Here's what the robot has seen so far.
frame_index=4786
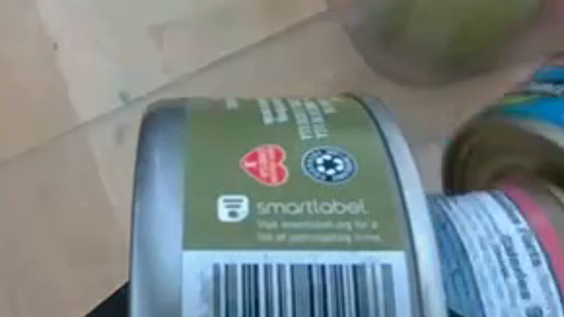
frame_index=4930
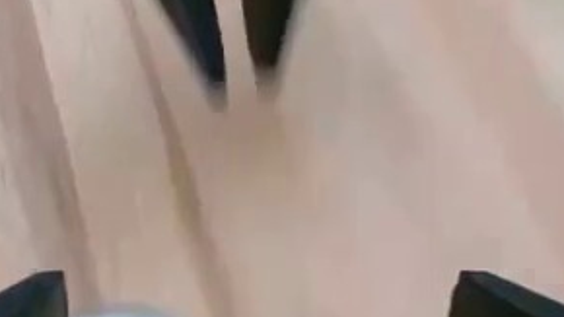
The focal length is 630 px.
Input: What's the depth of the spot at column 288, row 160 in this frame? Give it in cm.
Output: about 28.0 centimetres
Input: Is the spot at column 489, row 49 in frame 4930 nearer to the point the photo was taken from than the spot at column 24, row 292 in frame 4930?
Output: nope
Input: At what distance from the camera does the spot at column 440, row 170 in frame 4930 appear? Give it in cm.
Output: about 29.5 centimetres
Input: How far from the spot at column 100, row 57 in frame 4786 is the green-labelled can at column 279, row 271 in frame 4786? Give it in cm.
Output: about 25.7 centimetres
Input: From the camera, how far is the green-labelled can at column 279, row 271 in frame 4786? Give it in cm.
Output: about 7.6 centimetres
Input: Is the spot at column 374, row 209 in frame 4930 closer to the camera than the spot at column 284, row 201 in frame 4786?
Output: nope
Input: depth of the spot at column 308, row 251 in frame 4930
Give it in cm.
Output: about 26.0 centimetres
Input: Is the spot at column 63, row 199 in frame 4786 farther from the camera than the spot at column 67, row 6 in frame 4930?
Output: nope
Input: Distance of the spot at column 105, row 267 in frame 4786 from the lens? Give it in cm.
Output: about 23.9 centimetres
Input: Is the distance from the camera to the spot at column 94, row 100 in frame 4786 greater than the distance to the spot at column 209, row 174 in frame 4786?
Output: yep
